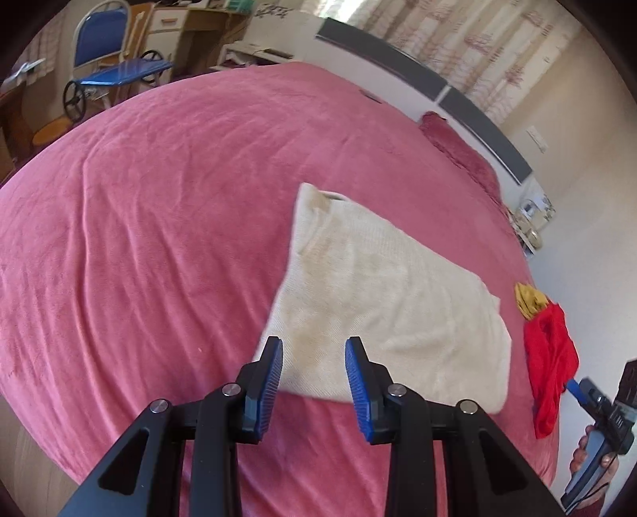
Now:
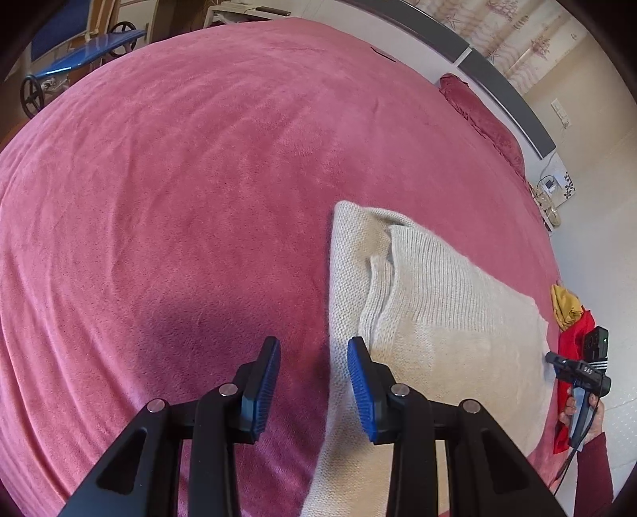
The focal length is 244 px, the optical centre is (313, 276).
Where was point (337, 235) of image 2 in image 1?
[300, 201]
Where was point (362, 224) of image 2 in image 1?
[315, 198]
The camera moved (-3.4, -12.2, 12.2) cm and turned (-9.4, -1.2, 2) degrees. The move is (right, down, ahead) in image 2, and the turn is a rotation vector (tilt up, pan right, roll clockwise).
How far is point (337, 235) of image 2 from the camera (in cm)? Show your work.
In image 1: (300, 201)
Lens distortion: small
With the camera's turn undone = (300, 201) rotated by (9.4, 1.2, -2) degrees = (301, 155)
Parallax in y = 155 - 235 = -80 px
Pixels from centre = 155 - 276 = -121 px
Depth = (focal length · move down - pixels from centre · move ahead) / parallax = (244 · (-12.2) - (-121) · 12.2) / (-80) = (-2976.8 - (-1476.2)) / (-80) = -1500.6 / (-80) = 18.8 cm
